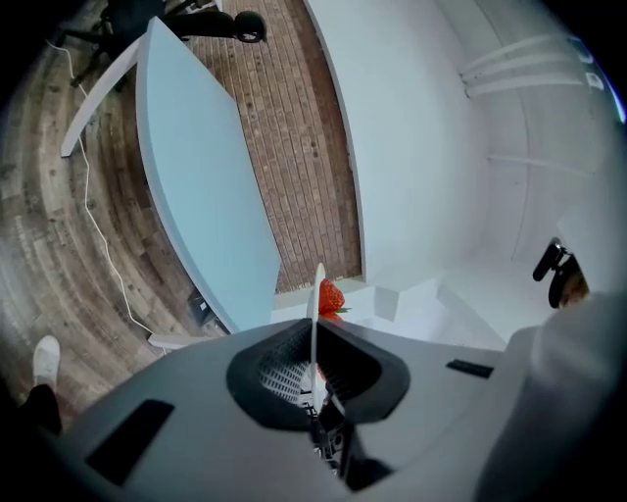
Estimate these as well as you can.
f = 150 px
Q1. Tell me how far into the scene the point at (291, 136) sits, measured from the camera. Measure in mm.
A1. 854 millimeters

Q2. Could you tell me how far apart the point at (322, 150) and the point at (382, 164) really are in mm?
A2. 418 millimeters

Q3. Could you estimate how far the point at (322, 150) is from the camera in mm?
A3. 914 millimeters

Q4. distance camera the point at (414, 227)
Measure in mm.
A4. 1093 millimeters

Q5. the depth at the point at (275, 229) in mm?
A5. 1109 millimeters

Q6. Say how far the point at (414, 227) is from the point at (449, 230). Measure in mm.
A6. 480 millimeters

